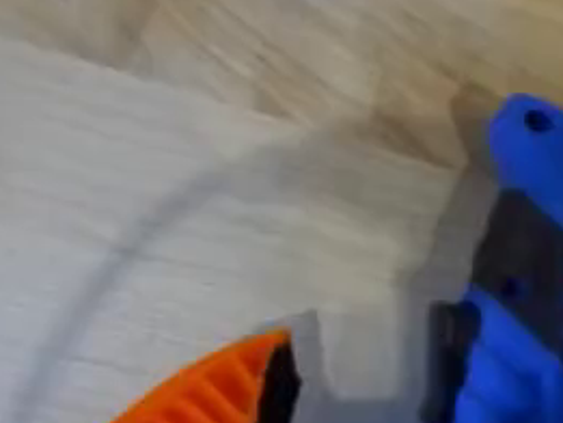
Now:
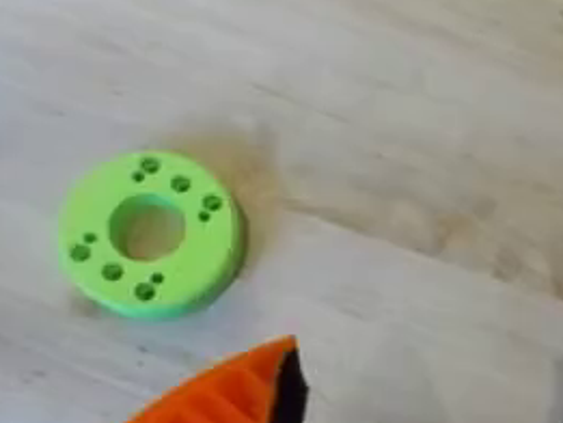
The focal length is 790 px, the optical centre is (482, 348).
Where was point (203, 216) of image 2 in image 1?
out of view
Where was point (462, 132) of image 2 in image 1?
out of view
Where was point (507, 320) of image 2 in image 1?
[293, 201]
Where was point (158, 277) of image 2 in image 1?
out of view
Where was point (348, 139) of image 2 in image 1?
out of view
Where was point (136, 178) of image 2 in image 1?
out of view
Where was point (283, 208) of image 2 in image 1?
out of view
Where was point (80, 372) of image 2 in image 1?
out of view
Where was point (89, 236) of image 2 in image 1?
out of view
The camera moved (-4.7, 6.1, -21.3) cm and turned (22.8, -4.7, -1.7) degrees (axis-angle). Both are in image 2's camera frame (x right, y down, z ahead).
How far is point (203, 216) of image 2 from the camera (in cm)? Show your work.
In image 1: out of view, so can't triangulate
Depth: about 40.8 cm
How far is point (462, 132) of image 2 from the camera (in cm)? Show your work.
In image 1: out of view, so can't triangulate
Depth: about 45.5 cm
